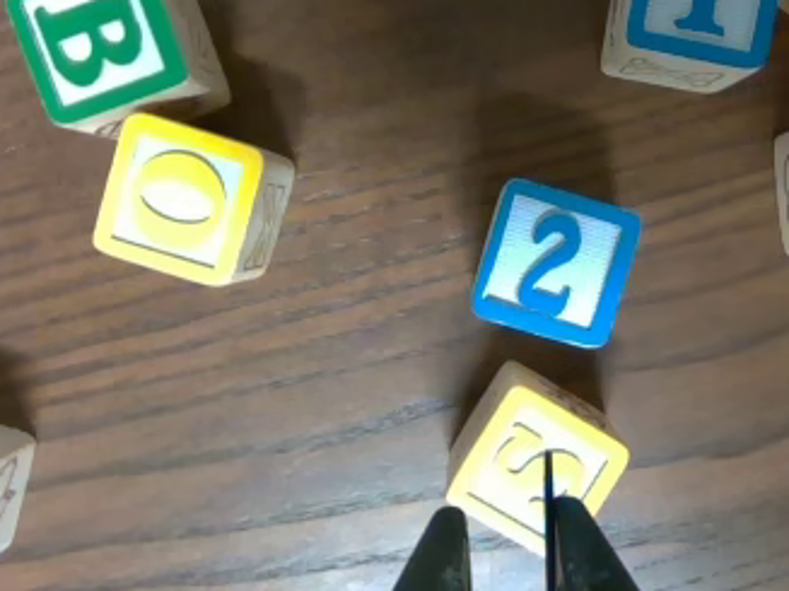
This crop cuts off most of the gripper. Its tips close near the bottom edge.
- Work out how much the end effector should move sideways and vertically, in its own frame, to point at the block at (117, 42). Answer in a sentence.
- Shift 7.6 cm left and 5.1 cm up.
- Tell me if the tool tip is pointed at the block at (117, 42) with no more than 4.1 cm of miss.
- no
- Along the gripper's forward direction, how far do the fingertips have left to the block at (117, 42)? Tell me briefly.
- Around 9.1 cm to go.
